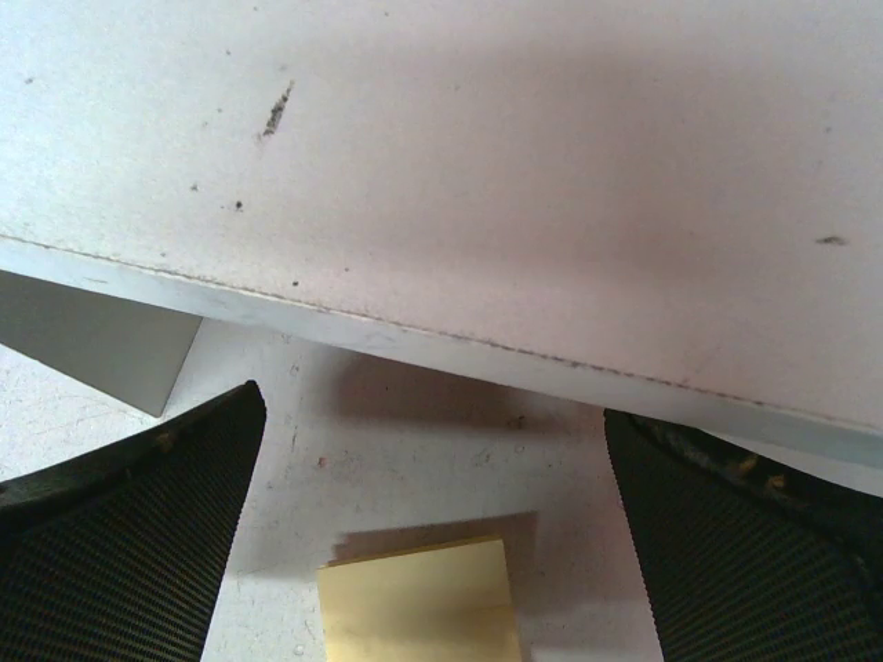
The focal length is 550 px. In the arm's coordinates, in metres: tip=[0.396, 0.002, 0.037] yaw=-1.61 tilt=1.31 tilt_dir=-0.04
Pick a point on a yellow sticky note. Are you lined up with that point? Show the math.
Yellow sticky note: pixel (431, 603)
Spot straight below the gripper: (434, 400)
Gap right in the picture ≈ 0.000 m
Gap up in the picture ≈ -0.051 m
Picture right, in the arm's axes = (cos(yaw), sin(yaw)) = (cos(-1.61), sin(-1.61)) = (-0.039, -0.999)
Picture up, in the arm's axes = (-sin(yaw), cos(yaw)) = (0.999, -0.039)
Move = gap right · picture right + gap up · picture up = 0.000 · (-0.039, -0.999) + (-0.051) · (0.999, -0.039) = (-0.051, 0.002) m
Target = tip + move = (0.396, 0.002) + (-0.051, 0.002) = (0.345, 0.004) m
Length of the move = √((-0.051)² + 0.002²) = 0.051 m
Lined up (within 0.02 m)? 0.051 ≥ 0.02, so no
